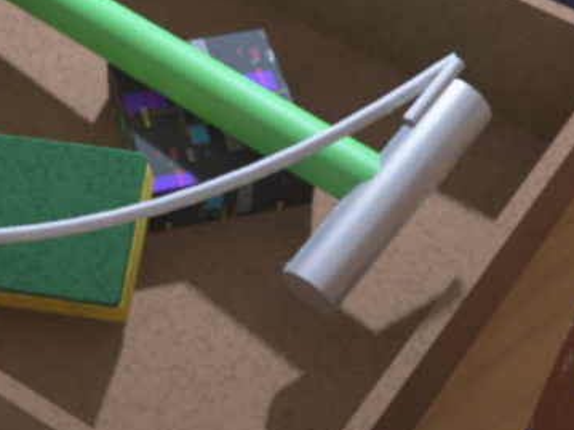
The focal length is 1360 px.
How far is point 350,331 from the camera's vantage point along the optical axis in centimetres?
58.2

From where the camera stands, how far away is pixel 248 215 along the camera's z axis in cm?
61.8

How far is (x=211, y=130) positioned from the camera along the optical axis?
61.2 centimetres

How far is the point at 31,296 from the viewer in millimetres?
551

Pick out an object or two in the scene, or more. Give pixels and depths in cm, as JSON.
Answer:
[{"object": "hammer", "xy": [256, 120], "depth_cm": 58.3}, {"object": "sponge", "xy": [11, 197], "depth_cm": 55.8}]

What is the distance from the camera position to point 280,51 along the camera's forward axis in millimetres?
689
